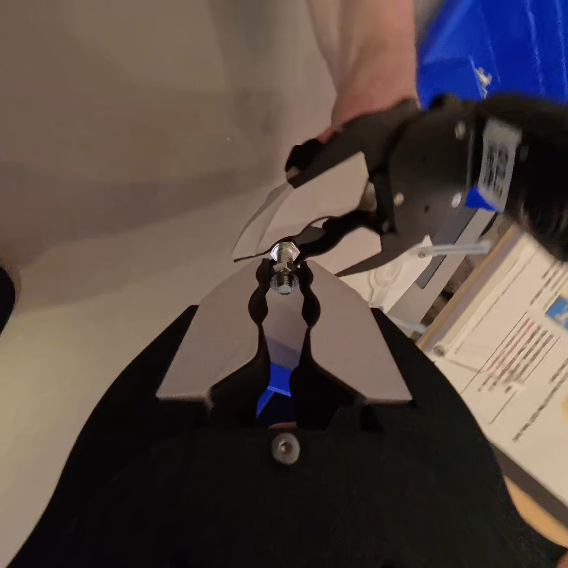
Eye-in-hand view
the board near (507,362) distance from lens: 10.3in
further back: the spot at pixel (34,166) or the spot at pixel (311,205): the spot at pixel (34,166)
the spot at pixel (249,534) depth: 1.5in
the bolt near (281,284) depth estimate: 4.9in
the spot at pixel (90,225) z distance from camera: 9.2in
